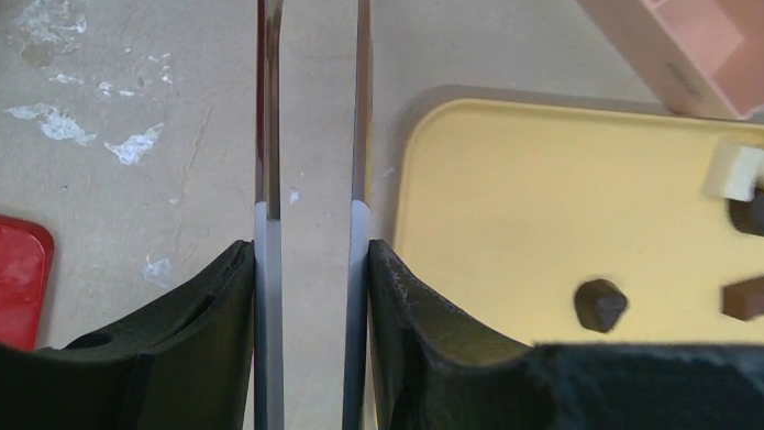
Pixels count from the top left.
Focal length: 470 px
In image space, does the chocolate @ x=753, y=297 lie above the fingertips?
No.
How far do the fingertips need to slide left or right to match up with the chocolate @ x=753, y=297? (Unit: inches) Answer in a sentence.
Lining my fingers up with the chocolate @ x=753, y=297 takes a sideways move of 11.0 inches right.
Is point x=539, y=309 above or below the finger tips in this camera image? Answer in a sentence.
In the camera image, point x=539, y=309 is below the finger tips.
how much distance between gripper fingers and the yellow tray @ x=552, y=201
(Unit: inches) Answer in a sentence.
Measured from the fingertips, the yellow tray @ x=552, y=201 is 7.6 inches away.
